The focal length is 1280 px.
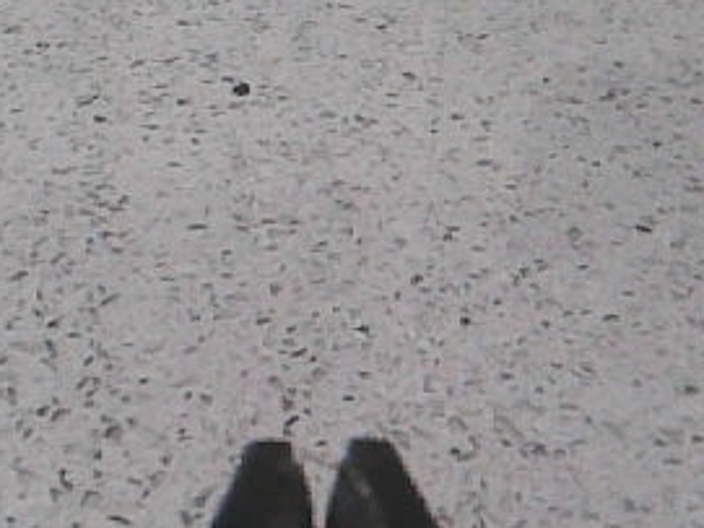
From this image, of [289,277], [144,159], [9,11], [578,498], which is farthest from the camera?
[9,11]

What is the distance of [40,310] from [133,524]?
1.81 inches

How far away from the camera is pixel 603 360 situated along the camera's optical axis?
20.3 centimetres

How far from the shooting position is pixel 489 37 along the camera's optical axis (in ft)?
0.93

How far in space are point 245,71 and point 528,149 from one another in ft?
0.20

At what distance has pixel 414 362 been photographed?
0.20 meters

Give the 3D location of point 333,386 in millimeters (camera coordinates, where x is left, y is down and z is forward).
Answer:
(3, 18, 195)

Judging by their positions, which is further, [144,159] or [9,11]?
[9,11]

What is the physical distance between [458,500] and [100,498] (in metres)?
0.05

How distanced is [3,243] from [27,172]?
2.1cm

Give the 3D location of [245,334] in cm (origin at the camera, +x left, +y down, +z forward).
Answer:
(1.7, 1.1, 20.3)

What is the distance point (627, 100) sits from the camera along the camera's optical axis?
26.5cm

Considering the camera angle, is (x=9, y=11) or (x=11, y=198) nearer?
(x=11, y=198)

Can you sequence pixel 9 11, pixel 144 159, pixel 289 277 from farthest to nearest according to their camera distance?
pixel 9 11 → pixel 144 159 → pixel 289 277

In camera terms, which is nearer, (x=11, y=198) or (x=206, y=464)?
(x=206, y=464)

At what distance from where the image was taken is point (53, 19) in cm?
27.9

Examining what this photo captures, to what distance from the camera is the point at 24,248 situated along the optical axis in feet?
0.71

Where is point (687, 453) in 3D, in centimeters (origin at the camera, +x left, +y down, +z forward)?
(-4.8, 2.7, 18.8)

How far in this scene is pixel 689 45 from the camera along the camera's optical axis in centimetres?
28.5

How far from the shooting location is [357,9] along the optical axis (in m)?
0.29

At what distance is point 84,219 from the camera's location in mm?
223

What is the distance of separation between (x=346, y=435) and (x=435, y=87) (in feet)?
0.33

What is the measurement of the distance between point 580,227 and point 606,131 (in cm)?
3.3
